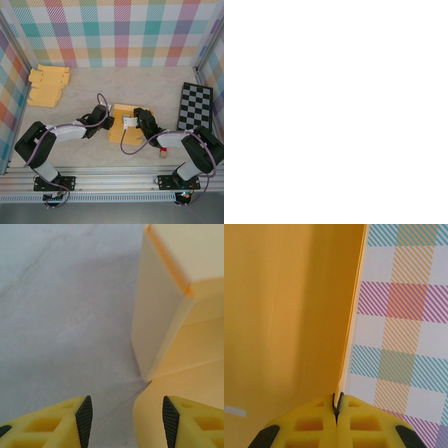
Is the target, the box at (158, 322), left or right of where the fingers are?
right

